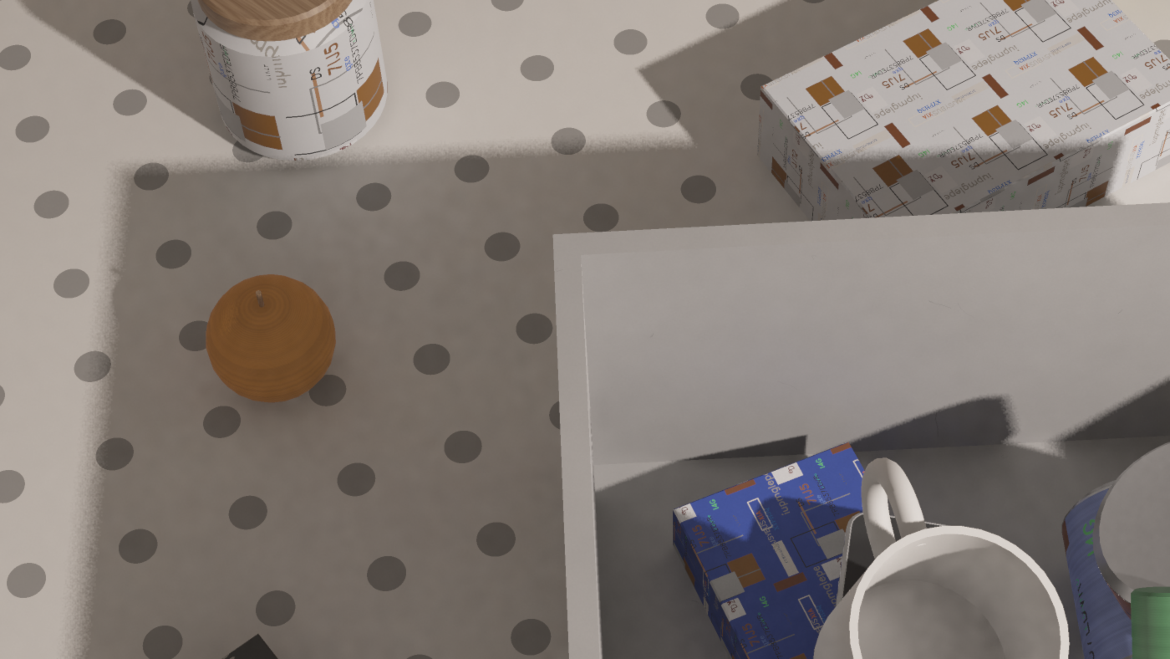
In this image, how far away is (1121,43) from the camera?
1085 mm

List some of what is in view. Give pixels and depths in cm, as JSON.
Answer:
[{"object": "mug", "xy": [940, 590], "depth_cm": 87.3}]

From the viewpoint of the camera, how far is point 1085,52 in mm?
1083

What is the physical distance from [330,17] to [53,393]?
0.732 ft

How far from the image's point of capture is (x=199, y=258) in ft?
3.61

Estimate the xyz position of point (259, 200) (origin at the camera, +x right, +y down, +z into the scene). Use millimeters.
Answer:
(-165, -65, 1121)

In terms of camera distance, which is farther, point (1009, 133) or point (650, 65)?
point (650, 65)

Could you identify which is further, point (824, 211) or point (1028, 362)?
point (824, 211)

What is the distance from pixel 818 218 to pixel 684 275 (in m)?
0.21

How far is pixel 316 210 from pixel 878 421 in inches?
12.14

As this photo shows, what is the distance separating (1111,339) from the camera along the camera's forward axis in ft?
3.13

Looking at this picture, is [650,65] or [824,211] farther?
[650,65]

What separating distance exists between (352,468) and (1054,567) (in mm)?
323

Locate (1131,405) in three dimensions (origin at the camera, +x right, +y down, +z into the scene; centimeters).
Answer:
(24.7, 3.4, 99.9)

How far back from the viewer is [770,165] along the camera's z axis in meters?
1.11

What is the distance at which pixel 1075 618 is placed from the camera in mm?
974

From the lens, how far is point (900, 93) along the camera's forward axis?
107.3 cm

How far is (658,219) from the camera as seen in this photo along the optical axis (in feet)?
3.63
